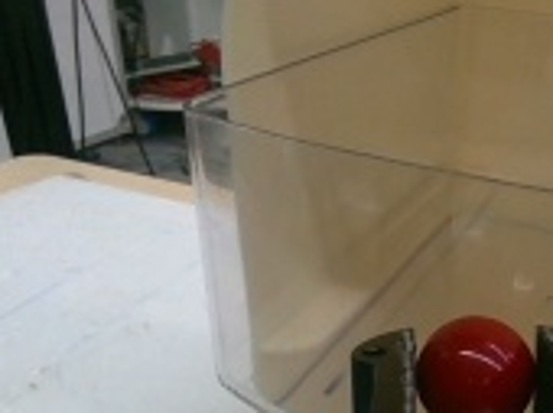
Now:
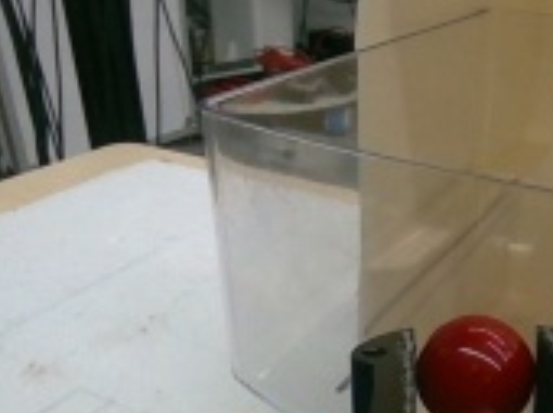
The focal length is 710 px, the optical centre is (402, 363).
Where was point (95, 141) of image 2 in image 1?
[15, 147]
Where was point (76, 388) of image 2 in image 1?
out of view
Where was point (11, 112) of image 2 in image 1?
out of view
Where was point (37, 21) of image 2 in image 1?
out of view
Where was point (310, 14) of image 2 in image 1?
hidden
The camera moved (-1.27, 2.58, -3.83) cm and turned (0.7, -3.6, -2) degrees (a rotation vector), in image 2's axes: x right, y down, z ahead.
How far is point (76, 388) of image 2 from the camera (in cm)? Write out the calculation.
Same point in image 1: out of view, so can't triangulate
Depth by eye ≈ 32.1 cm
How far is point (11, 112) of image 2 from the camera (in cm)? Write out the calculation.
Same point in image 1: out of view, so can't triangulate
Depth by eye ≈ 178.6 cm
